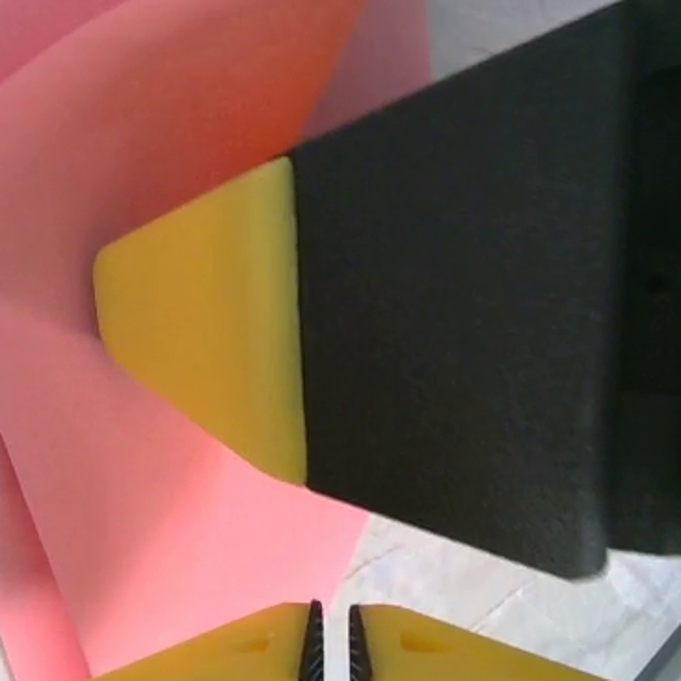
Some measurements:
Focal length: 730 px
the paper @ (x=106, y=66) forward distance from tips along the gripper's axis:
1.5in
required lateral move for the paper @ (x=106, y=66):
left
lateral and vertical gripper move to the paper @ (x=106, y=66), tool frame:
left by 1.2in, then up by 2.6in
